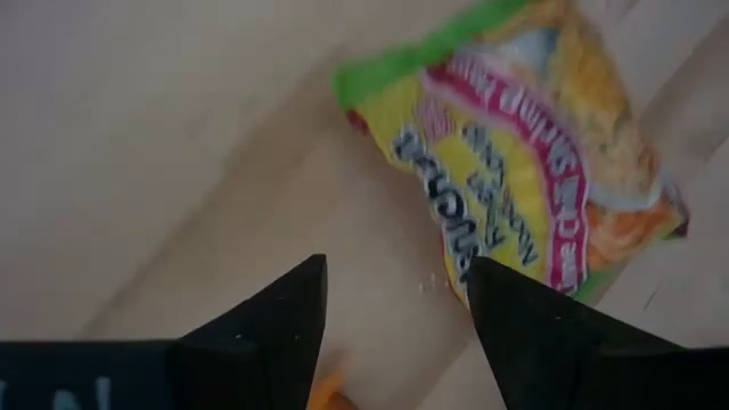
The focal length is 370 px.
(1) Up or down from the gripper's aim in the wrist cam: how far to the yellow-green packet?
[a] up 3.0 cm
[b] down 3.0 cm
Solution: a
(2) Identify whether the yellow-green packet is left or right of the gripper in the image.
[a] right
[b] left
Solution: a
